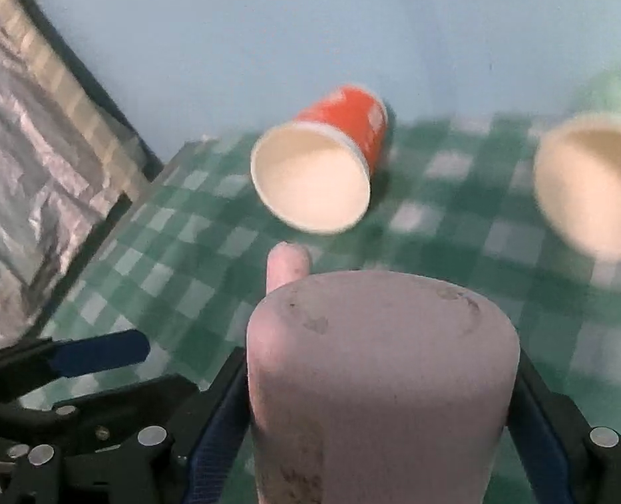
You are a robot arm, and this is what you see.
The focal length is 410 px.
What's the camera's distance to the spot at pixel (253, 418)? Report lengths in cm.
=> 8.9 centimetres.
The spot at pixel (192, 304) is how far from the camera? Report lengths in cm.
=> 31.1 centimetres.
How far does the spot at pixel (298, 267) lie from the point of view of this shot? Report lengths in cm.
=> 14.8 centimetres.
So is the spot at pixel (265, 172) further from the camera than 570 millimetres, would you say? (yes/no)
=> No.
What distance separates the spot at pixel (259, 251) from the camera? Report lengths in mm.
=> 316 millimetres.
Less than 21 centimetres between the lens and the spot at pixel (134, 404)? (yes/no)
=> Yes.
